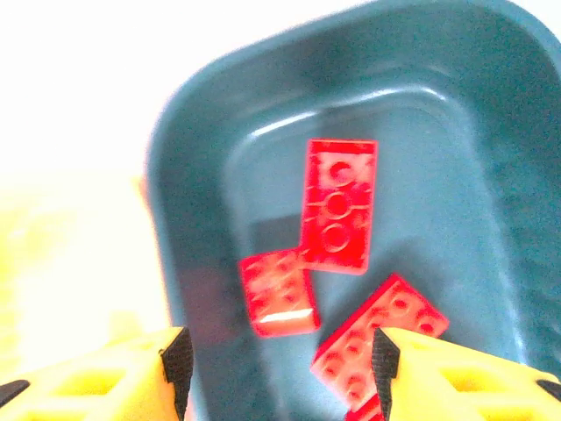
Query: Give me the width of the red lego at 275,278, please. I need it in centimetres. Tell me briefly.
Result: Looks like 3.5 centimetres.
